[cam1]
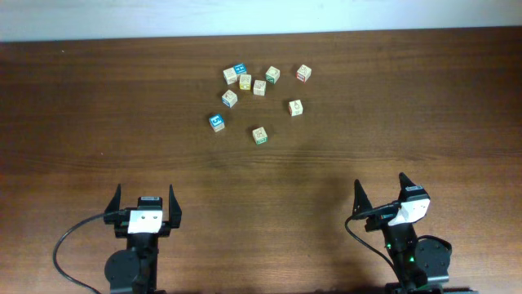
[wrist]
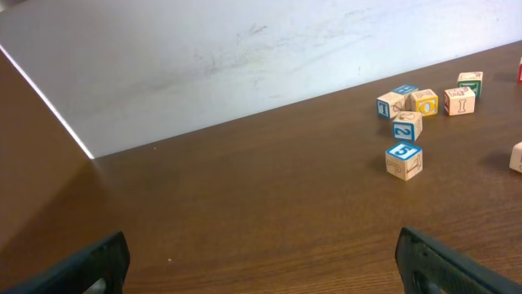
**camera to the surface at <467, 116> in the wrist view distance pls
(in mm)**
389 millimeters.

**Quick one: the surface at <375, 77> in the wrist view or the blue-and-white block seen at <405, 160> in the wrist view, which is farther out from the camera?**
The surface at <375, 77> in the wrist view.

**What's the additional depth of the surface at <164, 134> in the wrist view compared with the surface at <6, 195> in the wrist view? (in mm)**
157 millimeters.

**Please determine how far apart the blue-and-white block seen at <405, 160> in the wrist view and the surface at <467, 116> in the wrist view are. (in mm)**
167 millimeters.

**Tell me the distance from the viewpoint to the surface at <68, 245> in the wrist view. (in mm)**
433 millimeters.

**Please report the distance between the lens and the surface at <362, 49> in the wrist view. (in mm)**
560 millimeters.

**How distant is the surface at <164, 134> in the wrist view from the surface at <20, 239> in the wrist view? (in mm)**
336 millimeters.

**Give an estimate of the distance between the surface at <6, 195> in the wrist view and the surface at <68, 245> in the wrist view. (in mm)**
214 millimeters.

